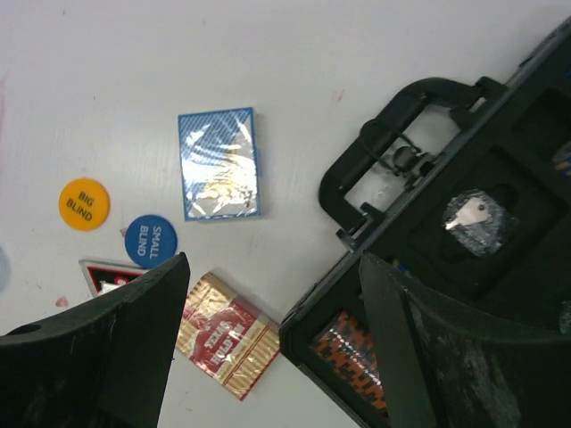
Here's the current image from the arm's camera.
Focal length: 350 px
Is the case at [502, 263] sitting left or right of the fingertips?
The answer is right.
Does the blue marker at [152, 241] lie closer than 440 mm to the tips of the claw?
yes
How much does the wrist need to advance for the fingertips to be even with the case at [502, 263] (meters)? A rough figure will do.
Roughly 0.05 m ahead of the tips.
